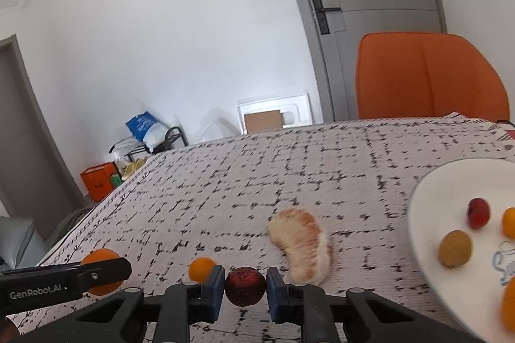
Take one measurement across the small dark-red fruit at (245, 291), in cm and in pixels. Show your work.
Physical size ≈ 1.9 cm
Endpoints: (245, 266), (245, 306)
Apparent size = 306 - 266 = 40 px
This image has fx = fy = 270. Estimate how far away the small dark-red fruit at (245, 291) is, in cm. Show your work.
Depth = focal length * physical size / apparent size = 270 * 1.9 / 40 = 12.8 cm
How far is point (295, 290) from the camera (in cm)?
9.8
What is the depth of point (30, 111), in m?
1.80
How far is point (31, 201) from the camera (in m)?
1.90
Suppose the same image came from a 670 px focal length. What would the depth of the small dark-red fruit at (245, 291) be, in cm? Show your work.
Depth = focal length * physical size / apparent size = 670 * 1.9 / 40 = 31.8 cm
